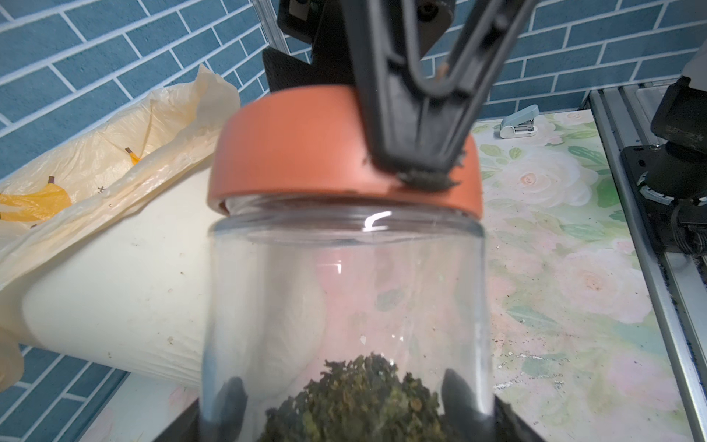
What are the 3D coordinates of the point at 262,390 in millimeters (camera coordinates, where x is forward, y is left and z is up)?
(53, 18, -31)

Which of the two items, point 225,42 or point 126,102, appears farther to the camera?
point 225,42

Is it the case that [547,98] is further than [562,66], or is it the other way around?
[547,98]

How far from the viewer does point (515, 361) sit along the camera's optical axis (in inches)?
11.15

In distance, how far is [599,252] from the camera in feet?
1.085

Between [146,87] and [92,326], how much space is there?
1.587 feet

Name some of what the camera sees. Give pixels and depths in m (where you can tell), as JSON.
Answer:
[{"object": "clear glass jar", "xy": [345, 286]}, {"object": "reddish-brown lid", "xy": [306, 153], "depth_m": 0.050}, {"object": "dark olive tea leaves", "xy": [363, 398]}, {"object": "small stapler", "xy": [518, 122], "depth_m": 0.501}, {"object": "cream bin", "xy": [115, 286], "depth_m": 0.144}]

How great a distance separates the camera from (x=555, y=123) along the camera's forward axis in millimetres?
509

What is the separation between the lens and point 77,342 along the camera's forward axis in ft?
0.497

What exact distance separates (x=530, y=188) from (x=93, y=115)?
731 mm

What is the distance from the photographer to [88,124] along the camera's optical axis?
1.282ft

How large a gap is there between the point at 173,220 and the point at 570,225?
0.488m

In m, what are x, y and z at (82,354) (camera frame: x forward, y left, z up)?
(0.161, 0.172, -0.071)

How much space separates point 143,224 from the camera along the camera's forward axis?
0.145 metres

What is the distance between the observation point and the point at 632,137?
0.422 metres

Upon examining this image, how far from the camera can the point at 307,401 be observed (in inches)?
2.05

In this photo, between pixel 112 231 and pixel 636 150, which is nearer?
pixel 112 231
